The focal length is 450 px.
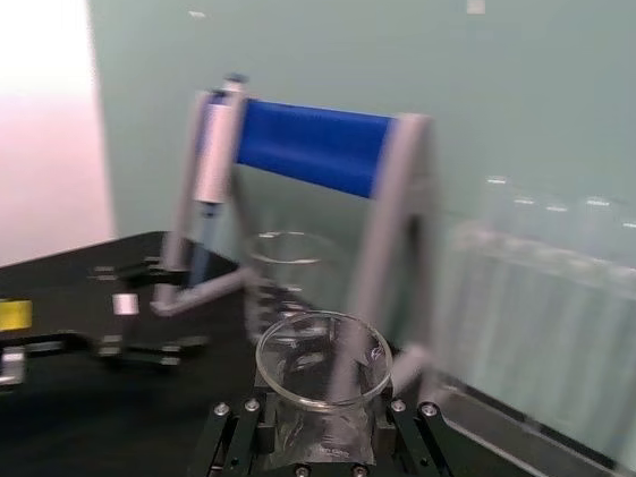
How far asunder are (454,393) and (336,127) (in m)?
0.278

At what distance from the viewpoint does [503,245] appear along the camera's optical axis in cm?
35.1

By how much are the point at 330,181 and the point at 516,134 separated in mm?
160

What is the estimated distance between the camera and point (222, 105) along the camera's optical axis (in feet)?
1.469

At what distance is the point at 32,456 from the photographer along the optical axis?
353mm

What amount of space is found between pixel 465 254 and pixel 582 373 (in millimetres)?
148

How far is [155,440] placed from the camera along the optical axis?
0.374 metres

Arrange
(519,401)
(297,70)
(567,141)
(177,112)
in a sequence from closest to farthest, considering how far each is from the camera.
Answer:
(567,141) → (519,401) → (297,70) → (177,112)

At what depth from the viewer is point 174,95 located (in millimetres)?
719

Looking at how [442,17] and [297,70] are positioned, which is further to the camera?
[297,70]

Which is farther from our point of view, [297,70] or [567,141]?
[297,70]

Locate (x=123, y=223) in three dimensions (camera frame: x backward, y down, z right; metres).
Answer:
(-0.989, -0.033, -0.440)

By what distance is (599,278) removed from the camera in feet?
1.017

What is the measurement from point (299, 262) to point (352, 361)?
289mm

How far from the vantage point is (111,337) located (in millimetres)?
308

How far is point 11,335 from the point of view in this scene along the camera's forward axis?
28.7 centimetres

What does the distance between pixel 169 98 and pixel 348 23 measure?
15.31 inches

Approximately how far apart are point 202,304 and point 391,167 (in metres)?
0.347

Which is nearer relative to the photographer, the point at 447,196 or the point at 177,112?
the point at 447,196

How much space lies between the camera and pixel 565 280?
1.226 feet

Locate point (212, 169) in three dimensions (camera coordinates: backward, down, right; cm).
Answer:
(-45.9, -7.2, -11.0)

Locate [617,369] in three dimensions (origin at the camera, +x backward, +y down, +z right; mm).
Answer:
(-370, 107, 242)

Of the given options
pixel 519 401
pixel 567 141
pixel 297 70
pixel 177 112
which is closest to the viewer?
pixel 567 141
